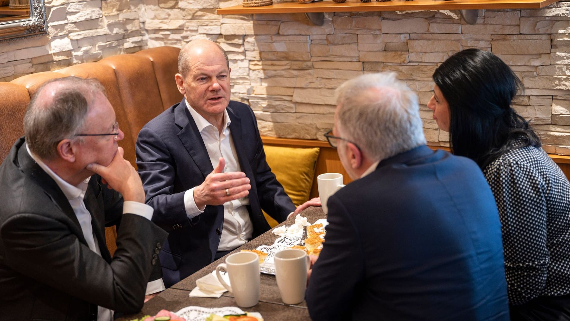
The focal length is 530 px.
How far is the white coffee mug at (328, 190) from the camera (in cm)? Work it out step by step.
Edge pixels: (321, 174), (326, 214)
Real span ≈ 15.5 cm
Span in the image = √((326 - 321)² + (214 - 174)²) = 40 px
Depth = focal length × real span / span in the image = 530 × 15.5 / 40 = 205.4 cm
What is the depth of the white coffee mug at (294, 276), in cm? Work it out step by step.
Edge pixels: (290, 248), (295, 304)
Real span ≈ 15.7 cm
Span in the image = √((295 - 290)² + (304 - 248)²) = 56 px
Depth = focal length × real span / span in the image = 530 × 15.7 / 56 = 148.6 cm
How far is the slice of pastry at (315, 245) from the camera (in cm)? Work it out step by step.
Edge pixels: (304, 246), (322, 246)
Real span ≈ 6.2 cm
Span in the image = 322 - 304 = 18 px
Depth = focal length × real span / span in the image = 530 × 6.2 / 18 = 182.6 cm
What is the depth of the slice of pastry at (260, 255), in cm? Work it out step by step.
Edge pixels: (241, 249), (262, 263)
Real span ≈ 8.4 cm
Span in the image = √((262 - 241)² + (263 - 249)²) = 25 px
Depth = focal length × real span / span in the image = 530 × 8.4 / 25 = 178.1 cm
